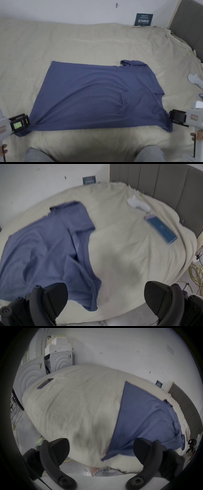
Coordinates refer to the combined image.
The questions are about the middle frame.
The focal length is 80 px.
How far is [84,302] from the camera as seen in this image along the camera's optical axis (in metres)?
0.132

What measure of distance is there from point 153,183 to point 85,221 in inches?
16.20

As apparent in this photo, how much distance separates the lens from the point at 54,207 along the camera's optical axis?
36.9 cm

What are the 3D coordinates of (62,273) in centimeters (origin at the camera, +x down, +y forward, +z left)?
(7.3, 18.0, 10.2)

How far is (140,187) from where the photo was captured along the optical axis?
1.234 ft

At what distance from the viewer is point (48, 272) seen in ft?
0.593

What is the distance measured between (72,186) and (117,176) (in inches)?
25.87

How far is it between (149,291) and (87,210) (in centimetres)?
35.8

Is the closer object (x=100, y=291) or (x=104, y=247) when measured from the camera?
(x=100, y=291)

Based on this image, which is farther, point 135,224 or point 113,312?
point 135,224

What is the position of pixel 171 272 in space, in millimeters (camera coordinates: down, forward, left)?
(79, 151, -195)

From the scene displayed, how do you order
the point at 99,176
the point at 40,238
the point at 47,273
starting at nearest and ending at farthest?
the point at 47,273 → the point at 40,238 → the point at 99,176

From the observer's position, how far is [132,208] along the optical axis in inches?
12.88

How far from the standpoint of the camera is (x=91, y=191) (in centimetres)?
50.9

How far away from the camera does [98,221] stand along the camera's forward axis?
0.934ft

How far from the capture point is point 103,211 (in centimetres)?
32.1

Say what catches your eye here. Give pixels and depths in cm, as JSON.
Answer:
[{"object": "phone", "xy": [160, 228], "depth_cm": 24.0}]

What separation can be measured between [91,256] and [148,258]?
15.4cm
